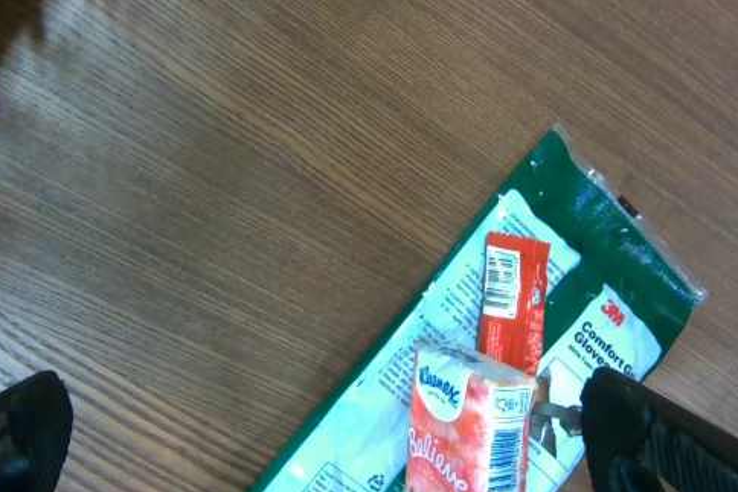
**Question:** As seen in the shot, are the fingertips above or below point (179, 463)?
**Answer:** above

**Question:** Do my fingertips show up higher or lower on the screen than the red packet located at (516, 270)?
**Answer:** lower

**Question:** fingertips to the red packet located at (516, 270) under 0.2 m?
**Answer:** yes

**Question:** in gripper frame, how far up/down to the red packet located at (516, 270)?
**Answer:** down by 0.051 m

